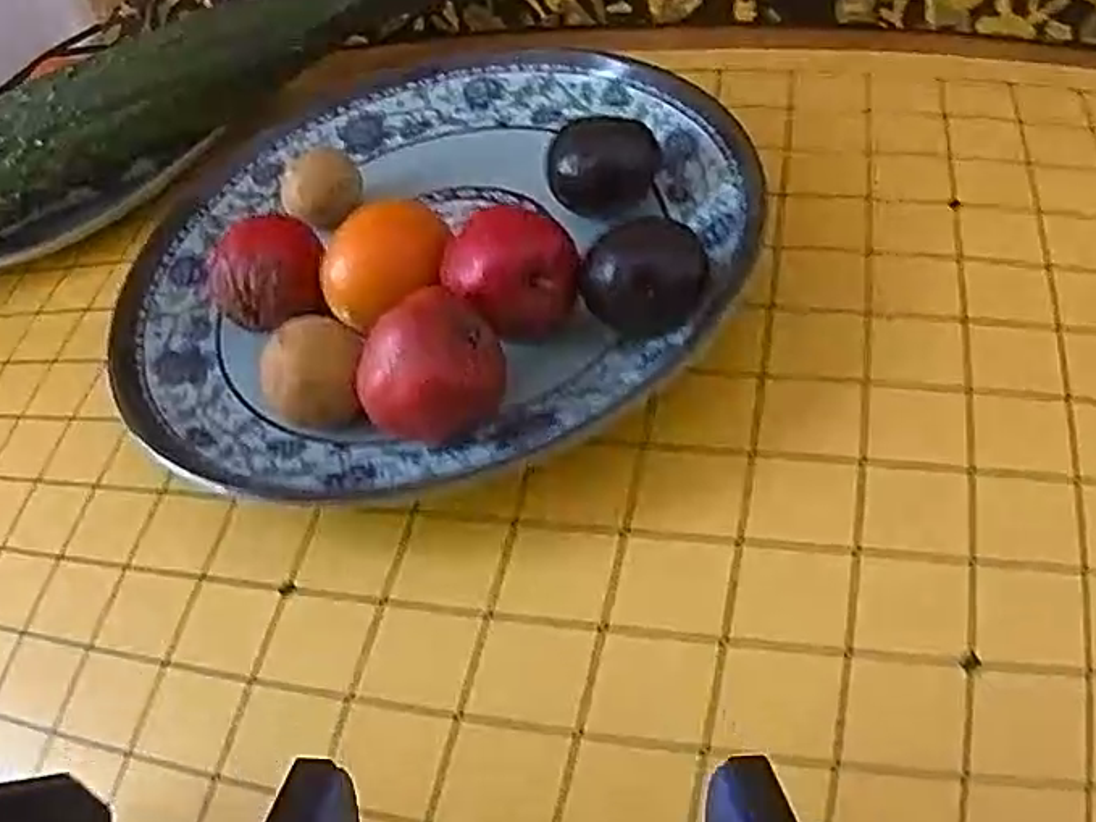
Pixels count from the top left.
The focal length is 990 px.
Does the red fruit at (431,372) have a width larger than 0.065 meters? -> No.
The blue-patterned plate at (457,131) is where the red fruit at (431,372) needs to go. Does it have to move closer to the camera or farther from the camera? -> Farther.
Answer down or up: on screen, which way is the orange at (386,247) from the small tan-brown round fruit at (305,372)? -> Up.
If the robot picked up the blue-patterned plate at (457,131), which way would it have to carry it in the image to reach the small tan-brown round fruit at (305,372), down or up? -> Down.
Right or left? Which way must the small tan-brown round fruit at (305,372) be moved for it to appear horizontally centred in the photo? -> Right.
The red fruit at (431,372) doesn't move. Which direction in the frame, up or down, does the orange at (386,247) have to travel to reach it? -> Down.
